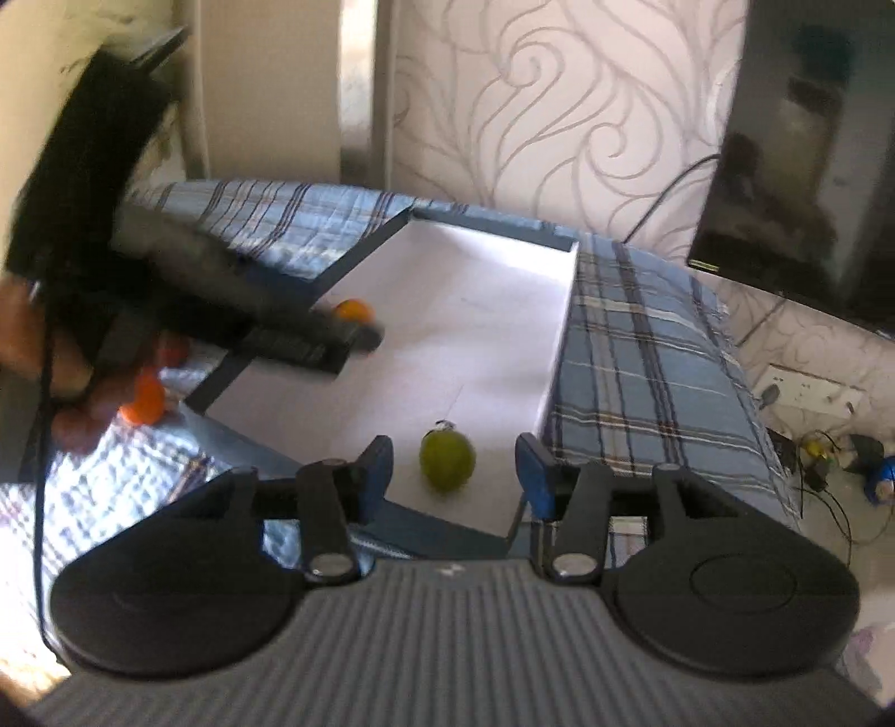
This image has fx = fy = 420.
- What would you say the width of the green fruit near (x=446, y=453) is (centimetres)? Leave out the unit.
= 3.0
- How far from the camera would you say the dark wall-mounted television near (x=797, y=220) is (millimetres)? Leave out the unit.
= 399
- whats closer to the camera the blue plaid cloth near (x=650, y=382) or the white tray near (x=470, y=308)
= blue plaid cloth
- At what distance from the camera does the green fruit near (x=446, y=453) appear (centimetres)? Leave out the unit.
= 19.0
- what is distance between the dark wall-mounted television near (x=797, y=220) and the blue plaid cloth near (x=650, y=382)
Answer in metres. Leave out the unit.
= 0.390
